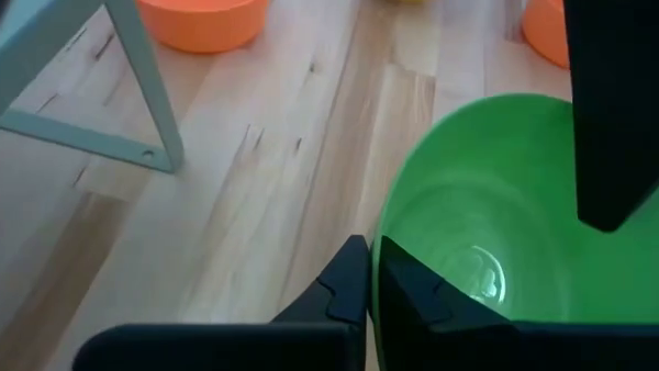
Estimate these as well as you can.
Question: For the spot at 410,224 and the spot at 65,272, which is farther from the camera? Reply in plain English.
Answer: The more distant is the spot at 65,272.

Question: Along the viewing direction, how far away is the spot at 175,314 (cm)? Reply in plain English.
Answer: Its depth is about 19cm.

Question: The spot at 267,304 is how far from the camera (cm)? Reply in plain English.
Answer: That's 20cm.

